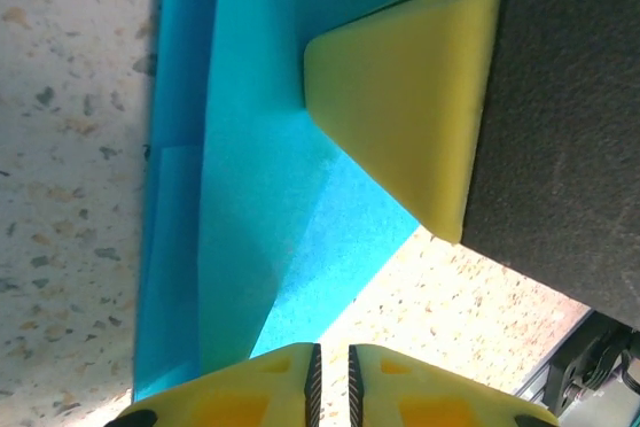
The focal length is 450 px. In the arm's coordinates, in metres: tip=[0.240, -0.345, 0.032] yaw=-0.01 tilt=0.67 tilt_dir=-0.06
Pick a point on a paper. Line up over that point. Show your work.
Paper: pixel (250, 154)
Spot straight below the gripper: (281, 309)
Offset right in the picture ≈ -0.004 m
Offset up in the picture ≈ 0.042 m
Picture right, in the arm's axes = (cos(yaw), sin(yaw)) = (cos(-0.01), sin(-0.01)) = (1.000, -0.010)
Picture up, in the arm's axes = (-sin(yaw), cos(yaw)) = (0.010, 1.000)
Move = offset right × picture right + offset up × picture up = -0.004 × (1.000, -0.010) + 0.042 × (0.010, 1.000) = (-0.004, 0.042) m
New position = tip + move = (0.240, -0.345) + (-0.004, 0.042) = (0.236, -0.303) m
Length of the move = √((-0.004)² + 0.042²) = 0.042 m
Lined up already (within 0.02 m)? 0.042 ≥ 0.02, so no
